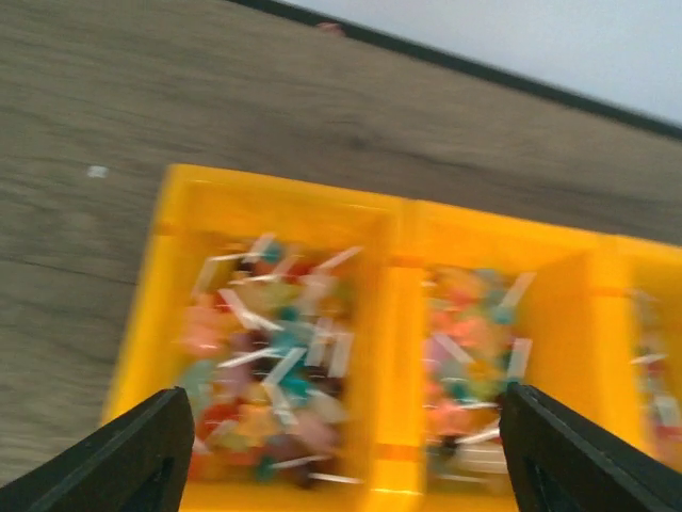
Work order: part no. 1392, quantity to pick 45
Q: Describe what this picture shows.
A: A blurry view past two dark gripper fingers shows a row of yellow-orange bins holding many small colourful pieces with white stick-like parts, set on a wood-look surface.
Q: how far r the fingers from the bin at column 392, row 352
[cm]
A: 10.3
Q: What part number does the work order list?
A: 1392
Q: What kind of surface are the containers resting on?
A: A brownish-grey wood-look surface
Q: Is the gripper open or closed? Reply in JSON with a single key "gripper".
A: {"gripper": "open"}
